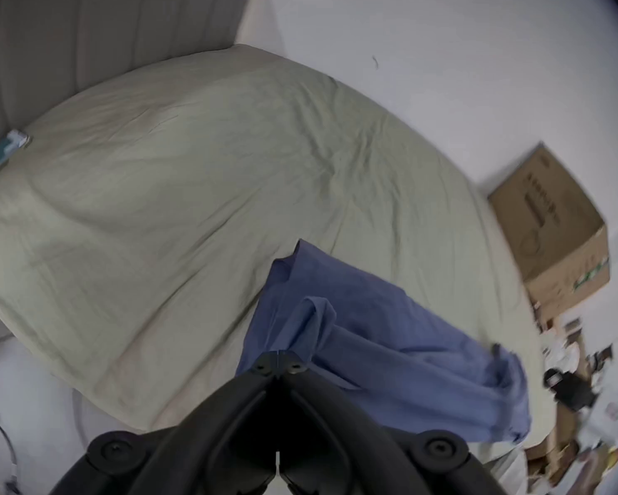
### distance camera the spot at pixel (224,174)
Report lengths in cm.
26.1

### what is distance of the spot at pixel (156,148) to the camera
Report lengths in cm.
23.6

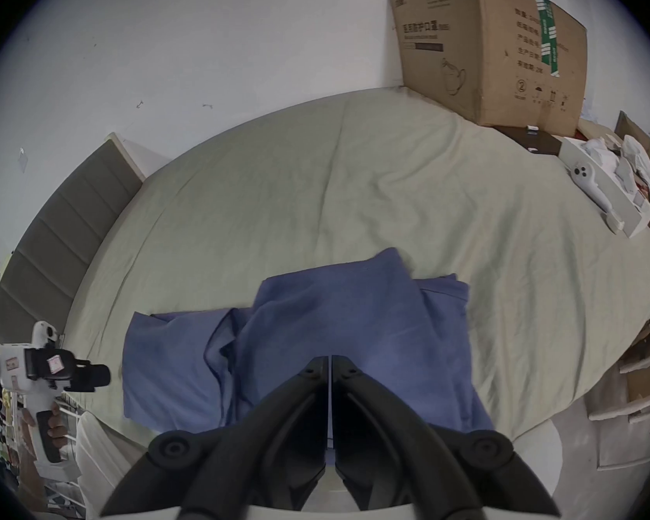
### distance camera the spot at pixel (415,400)
Report lengths in cm.
13.4

### what is distance of the spot at pixel (460,135) to the camera
Report lengths in cm.
39.5

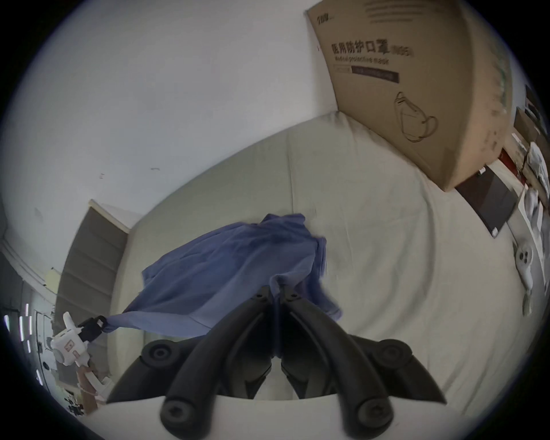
### distance camera the spot at pixel (359,280)
Report lengths in cm.
23.5

### what is distance of the spot at pixel (320,322) to the camera
Report lengths in cm.
6.5

